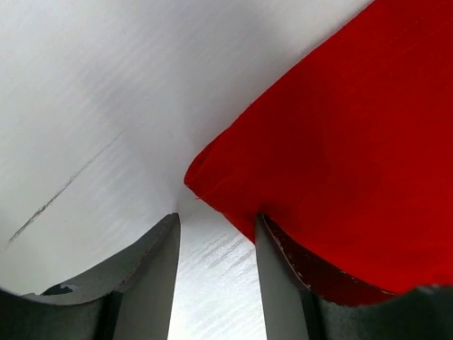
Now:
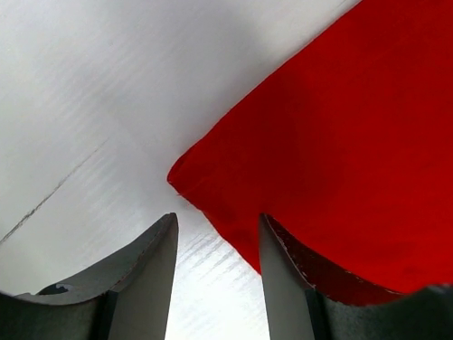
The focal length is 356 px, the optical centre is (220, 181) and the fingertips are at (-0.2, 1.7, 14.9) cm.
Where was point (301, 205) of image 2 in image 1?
[325, 207]
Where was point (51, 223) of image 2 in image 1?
[62, 220]
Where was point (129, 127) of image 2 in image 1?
[143, 122]
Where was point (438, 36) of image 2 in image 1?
out of view
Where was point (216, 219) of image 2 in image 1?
[236, 221]
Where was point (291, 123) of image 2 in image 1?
[315, 119]
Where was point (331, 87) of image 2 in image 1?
[359, 80]
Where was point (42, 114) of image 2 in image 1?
[53, 107]
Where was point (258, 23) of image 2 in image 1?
[276, 14]
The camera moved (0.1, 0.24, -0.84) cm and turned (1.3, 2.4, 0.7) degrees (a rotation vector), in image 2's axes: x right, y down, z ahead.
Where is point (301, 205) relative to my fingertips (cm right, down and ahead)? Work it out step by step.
In image 1: (325, 207)
Lens distortion: small
Without the rotation = (325, 207) rotated by (-1.3, -2.4, -0.7) degrees = (310, 214)
Disparity in x = 310 - 301 = 9 px, too small to triangulate
Estimated depth ≈ 15.5 cm
Right of the camera = (x - centre x) * depth / focal length = (301 - 220) * 15.5 / 356 = 3.5 cm
Down from the camera = (y - centre y) * depth / focal length = (205 - 181) * 15.5 / 356 = 1.0 cm
Offset = (right, down, depth) - fingertips = (3.5, 1.0, 15.5) - (-0.2, 1.7, 14.9) = (3.7, -0.7, 0.6) cm
Is that point where the fingertips would close? maybe
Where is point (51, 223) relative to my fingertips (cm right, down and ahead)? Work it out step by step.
In image 1: (62, 220)
Lens distortion: small
Without the rotation = (62, 220) rotated by (-1.3, -2.4, -0.7) degrees = (44, 231)
Disparity in y = 231 - 223 = 8 px, too small to triangulate
Estimated depth ≈ 16.0 cm
Right of the camera = (x - centre x) * depth / focal length = (51 - 220) * 16.0 / 356 = -7.6 cm
Down from the camera = (y - centre y) * depth / focal length = (223 - 181) * 16.0 / 356 = 1.9 cm
Offset = (right, down, depth) - fingertips = (-7.6, 1.9, 16.0) - (-0.2, 1.7, 14.9) = (-7.4, 0.2, 1.1) cm
Is that point where the fingertips would close? no
